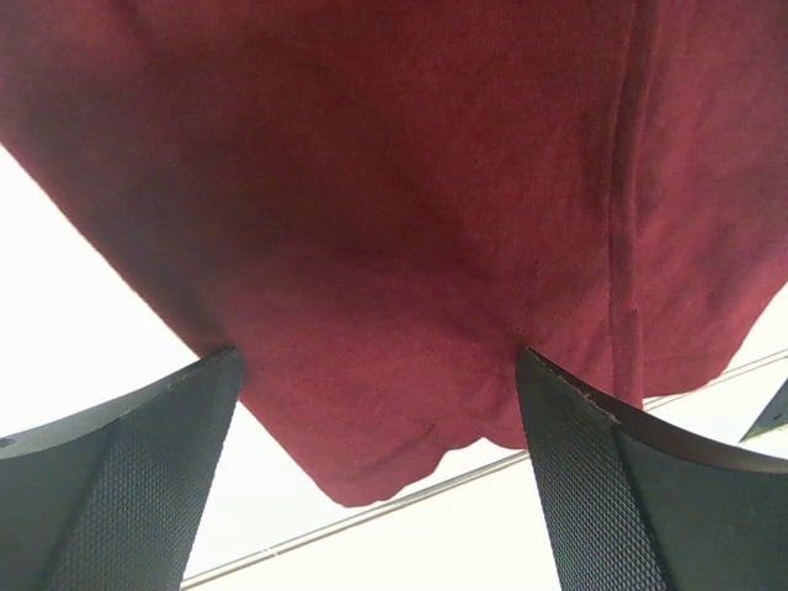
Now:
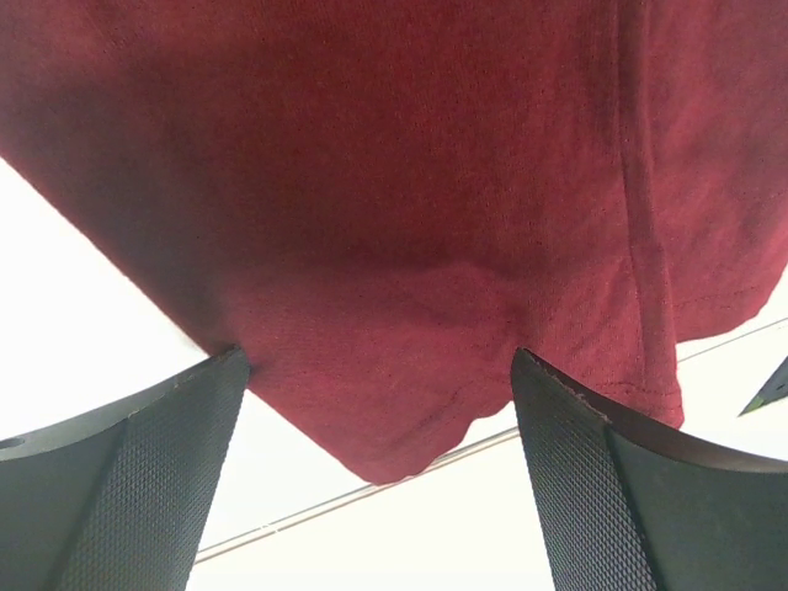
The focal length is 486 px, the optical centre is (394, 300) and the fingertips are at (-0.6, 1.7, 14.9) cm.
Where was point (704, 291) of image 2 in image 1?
[672, 352]
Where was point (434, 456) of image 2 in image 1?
[406, 483]
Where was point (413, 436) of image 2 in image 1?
[389, 462]
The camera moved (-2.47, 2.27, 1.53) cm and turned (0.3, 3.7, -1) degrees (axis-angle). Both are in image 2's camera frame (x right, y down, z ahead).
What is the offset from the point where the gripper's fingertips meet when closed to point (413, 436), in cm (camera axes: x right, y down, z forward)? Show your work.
Match in image 1: (389, 462)
Lens distortion: small
Without the rotation = (389, 462) rotated by (-0.3, -3.7, 1) degrees = (355, 465)
Shift in x = 355 - 413 = -58 px
Pixels from centre = 355 - 394 = -39 px
Depth = (focal length * move right - pixels from centre * move ahead) / shift = (486 * (-2.47) - (-39) * 1.53) / (-58) = (-1200.42 - (-59.67)) / (-58) = -1140.75 / (-58) = 19.7 cm
Right of the camera = (x - centre x) * depth / focal length = (413 - 394) * 19.7 / 486 = 0.8 cm
Down from the camera = (y - centre y) * depth / focal length = (436 - 300) * 19.7 / 486 = 5.5 cm
Offset = (right, down, depth) - fingertips = (0.8, 5.5, 19.7) - (-0.6, 1.7, 14.9) = (1.4, 3.8, 4.8) cm
If I closed now, would that point be between the fingertips? no
